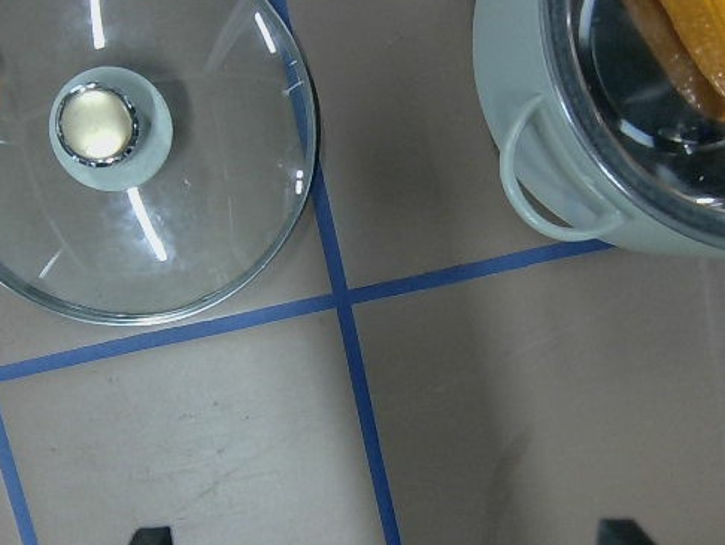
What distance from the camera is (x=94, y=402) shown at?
443 millimetres

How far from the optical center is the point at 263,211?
0.44 metres

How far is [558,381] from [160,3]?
350 mm

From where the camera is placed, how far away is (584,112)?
315mm

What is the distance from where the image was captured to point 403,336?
45.4 cm

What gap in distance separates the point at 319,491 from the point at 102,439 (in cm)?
14.9

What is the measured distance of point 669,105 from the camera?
15.88 inches

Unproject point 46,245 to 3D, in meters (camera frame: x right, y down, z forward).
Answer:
(-0.200, -0.017, 0.430)

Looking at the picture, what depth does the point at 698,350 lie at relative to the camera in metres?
0.47

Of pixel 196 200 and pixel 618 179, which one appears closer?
pixel 618 179

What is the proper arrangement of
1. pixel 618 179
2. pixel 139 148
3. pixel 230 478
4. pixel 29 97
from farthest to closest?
pixel 230 478
pixel 29 97
pixel 139 148
pixel 618 179

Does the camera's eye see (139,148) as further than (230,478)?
No

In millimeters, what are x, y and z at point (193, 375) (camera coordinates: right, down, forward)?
(-111, 68, 446)

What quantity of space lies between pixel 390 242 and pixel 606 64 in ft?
0.53

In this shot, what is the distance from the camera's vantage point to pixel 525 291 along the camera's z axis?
457 millimetres

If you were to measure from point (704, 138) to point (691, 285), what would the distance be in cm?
10.6

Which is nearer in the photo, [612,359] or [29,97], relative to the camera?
[29,97]

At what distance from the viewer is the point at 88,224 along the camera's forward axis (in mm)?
430

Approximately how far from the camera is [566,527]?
18.83 inches

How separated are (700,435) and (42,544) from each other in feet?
1.48

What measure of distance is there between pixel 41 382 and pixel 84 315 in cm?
5.4

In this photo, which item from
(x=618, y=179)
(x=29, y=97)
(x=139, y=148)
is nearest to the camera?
(x=618, y=179)

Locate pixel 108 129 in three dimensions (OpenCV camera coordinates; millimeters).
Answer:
(-136, -76, 364)
